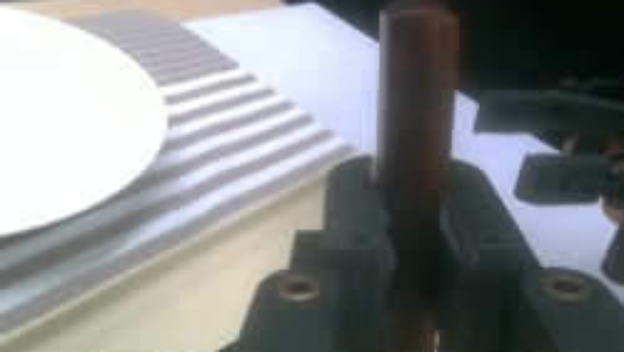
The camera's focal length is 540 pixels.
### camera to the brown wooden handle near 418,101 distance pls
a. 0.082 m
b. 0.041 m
a. 0.082 m

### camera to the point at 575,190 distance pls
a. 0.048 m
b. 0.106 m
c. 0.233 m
c. 0.233 m

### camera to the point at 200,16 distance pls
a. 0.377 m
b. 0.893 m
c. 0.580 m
c. 0.580 m

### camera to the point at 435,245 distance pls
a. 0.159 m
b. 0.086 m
b. 0.086 m

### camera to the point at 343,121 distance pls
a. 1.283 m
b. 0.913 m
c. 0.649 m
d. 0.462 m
d. 0.462 m

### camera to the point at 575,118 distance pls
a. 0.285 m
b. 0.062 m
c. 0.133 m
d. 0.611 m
a. 0.285 m

